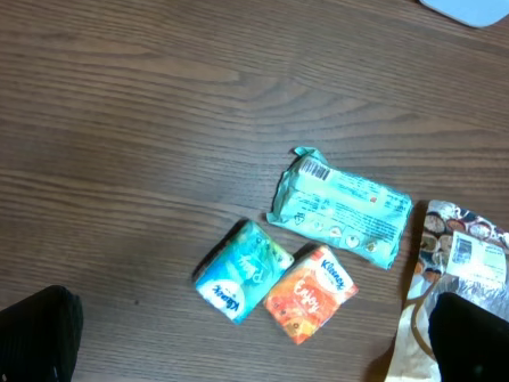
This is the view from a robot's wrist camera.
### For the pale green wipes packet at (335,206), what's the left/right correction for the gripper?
Right: 7.4 centimetres

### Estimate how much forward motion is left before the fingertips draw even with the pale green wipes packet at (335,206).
21.4 centimetres

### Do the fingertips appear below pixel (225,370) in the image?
No

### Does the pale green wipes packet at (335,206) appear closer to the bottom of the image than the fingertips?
No

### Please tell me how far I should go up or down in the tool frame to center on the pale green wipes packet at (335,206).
Down: 9.6 centimetres

